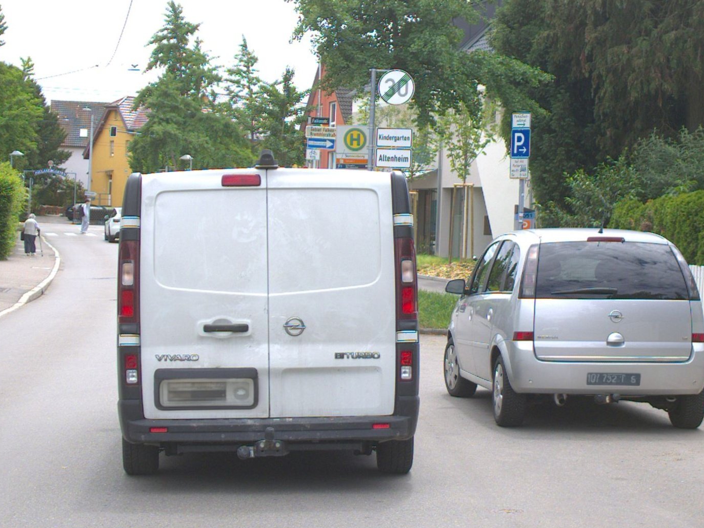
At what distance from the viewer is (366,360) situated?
33.2 feet

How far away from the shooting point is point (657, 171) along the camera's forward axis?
1202 inches

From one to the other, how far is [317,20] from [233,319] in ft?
64.0

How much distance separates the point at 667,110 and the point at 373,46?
7330 millimetres

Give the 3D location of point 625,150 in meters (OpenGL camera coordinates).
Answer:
(5.26, 2.17, -33.92)

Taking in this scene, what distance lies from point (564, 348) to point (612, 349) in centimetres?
38

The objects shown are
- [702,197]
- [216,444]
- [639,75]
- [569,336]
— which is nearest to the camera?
[216,444]

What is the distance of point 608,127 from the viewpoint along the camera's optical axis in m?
34.2

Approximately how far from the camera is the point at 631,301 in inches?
537

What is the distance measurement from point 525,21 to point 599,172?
5765mm

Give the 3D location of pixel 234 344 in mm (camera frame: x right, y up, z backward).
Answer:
(-681, -463, -10121)

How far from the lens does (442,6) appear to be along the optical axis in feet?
93.9

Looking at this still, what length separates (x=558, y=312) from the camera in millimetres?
13732

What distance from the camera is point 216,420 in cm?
1007

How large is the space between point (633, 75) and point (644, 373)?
19.2 metres

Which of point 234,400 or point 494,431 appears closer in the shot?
point 234,400

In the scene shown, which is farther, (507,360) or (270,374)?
(507,360)

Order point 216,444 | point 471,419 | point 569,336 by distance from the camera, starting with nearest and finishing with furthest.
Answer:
point 216,444 → point 569,336 → point 471,419

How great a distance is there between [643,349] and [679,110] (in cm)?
2036

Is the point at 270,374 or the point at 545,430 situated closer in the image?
the point at 270,374

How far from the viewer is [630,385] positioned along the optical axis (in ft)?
45.0

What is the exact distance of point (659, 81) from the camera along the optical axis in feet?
103

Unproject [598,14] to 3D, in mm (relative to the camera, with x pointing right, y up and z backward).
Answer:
(4638, 4667, -33155)
